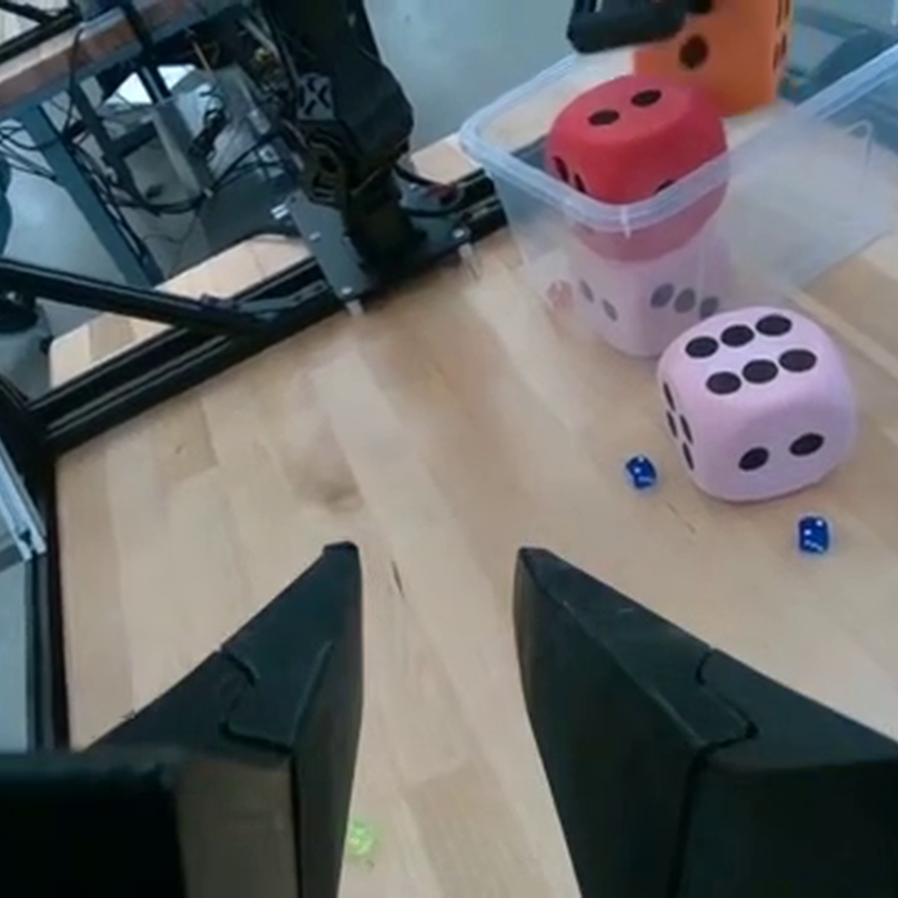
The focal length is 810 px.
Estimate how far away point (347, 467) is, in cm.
58.5
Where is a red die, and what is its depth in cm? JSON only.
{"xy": [637, 133], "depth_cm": 44.4}
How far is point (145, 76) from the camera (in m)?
2.894
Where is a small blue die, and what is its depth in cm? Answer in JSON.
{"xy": [814, 525], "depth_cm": 42.4}
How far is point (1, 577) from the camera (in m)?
1.874
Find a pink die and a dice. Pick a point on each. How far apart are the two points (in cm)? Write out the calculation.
Pink die: pixel (754, 377), depth: about 41.5 cm
Dice: pixel (727, 53), depth: about 44.5 cm
Gap across the image: about 18.2 cm
Depth gap = 44.5 - 41.5 = 3.0 cm
Distance = sqrt(gap across the image^2 + depth gap^2) = sqrt(18.2^2 + 3.0^2) = 18.4 cm
